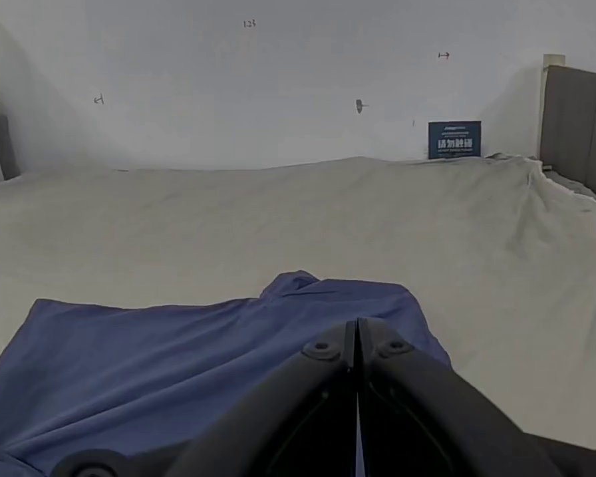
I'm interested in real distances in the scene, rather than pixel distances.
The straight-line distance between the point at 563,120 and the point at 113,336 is 111.2 cm.
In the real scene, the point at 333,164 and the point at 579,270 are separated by 79.2 cm, point to point.
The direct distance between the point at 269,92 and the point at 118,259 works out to 71.4 cm.
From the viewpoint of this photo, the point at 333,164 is 115.3 cm away.
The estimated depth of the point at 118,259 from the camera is 73.9 cm.
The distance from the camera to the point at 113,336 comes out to 54.8 cm.
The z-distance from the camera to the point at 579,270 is 50.8 cm.
